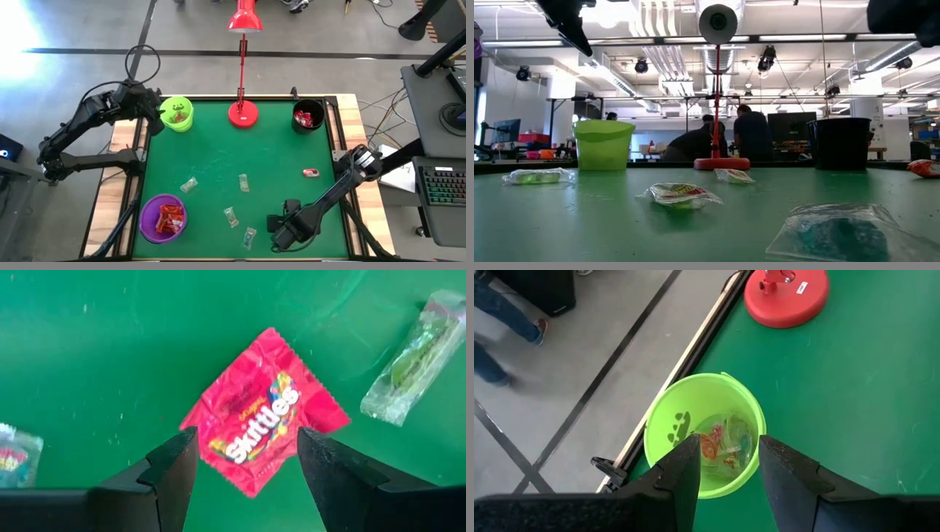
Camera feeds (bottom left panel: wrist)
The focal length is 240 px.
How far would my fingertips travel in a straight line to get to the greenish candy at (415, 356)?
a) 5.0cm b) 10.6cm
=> b
